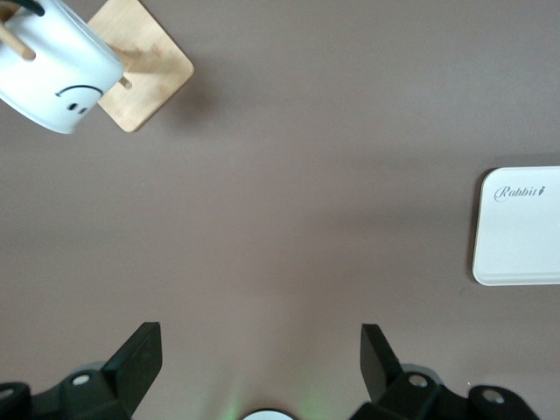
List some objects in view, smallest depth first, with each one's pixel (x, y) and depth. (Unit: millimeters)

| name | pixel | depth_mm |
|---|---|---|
| white mug | [72, 67] | 283 |
| white plastic box | [517, 242] | 617 |

